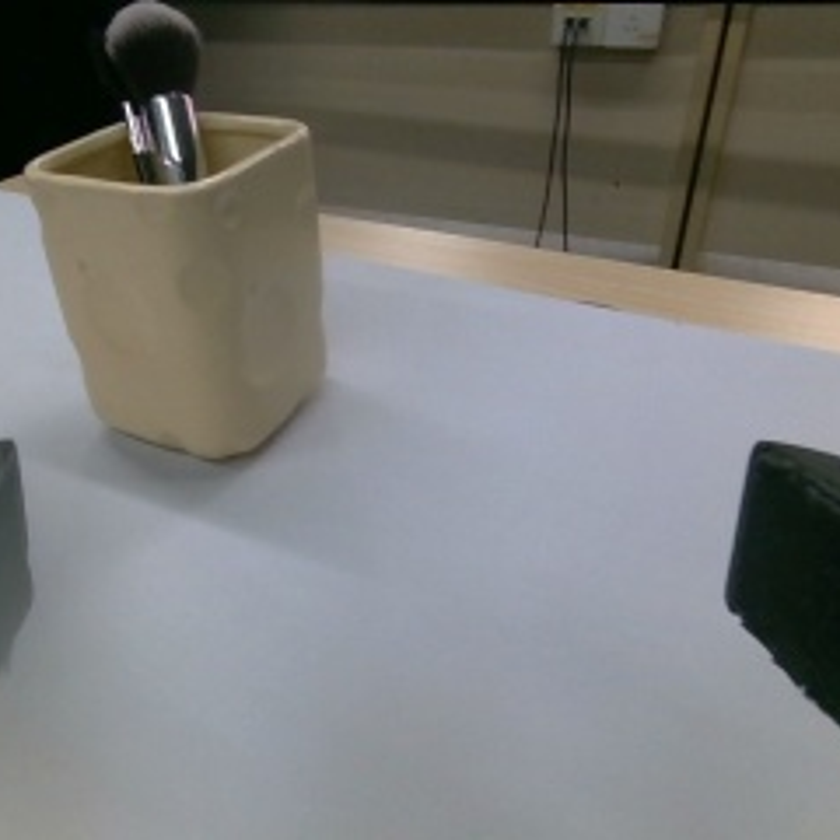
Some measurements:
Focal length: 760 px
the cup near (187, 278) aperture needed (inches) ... 4
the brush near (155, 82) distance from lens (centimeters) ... 28
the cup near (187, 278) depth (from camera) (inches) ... 9
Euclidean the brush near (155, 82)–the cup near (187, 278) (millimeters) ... 93
